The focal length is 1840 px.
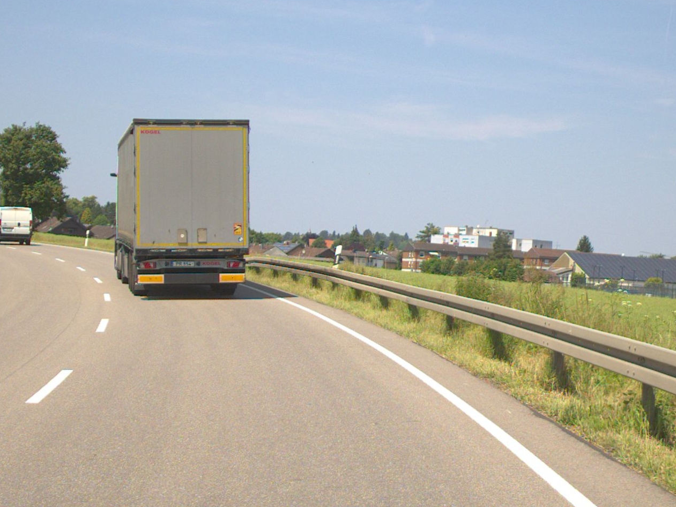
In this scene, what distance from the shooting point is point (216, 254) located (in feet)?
142

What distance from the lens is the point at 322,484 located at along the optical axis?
36.9 feet

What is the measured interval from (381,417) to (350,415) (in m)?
0.38

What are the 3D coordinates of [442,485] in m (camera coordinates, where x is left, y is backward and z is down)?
(-0.64, -11.25, 1.41)

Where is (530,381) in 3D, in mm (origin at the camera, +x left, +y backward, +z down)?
(-1933, -18422, 1283)

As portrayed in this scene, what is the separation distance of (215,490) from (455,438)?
3.21m

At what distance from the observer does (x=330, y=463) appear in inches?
484

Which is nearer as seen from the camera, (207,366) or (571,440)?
(571,440)

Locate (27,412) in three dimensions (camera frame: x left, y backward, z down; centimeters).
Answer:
(269, -1595, 137)

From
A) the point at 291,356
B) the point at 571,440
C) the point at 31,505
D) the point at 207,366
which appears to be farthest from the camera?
the point at 291,356

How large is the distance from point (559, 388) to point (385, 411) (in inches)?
114

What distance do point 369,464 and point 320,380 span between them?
23.3ft

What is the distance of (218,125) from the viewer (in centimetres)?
3981

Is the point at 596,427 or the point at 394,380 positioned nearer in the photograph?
the point at 596,427

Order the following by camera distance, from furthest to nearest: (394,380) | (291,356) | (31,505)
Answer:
(291,356)
(394,380)
(31,505)

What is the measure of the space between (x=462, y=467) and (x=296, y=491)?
1467 millimetres

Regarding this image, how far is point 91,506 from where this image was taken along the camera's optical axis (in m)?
10.4

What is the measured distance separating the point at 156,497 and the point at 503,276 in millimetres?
25415

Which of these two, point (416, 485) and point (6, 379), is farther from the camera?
point (6, 379)

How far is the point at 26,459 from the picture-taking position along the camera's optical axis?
494 inches

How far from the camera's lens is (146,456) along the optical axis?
1273 cm

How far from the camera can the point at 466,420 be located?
1507cm

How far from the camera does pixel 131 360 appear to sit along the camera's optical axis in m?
22.1
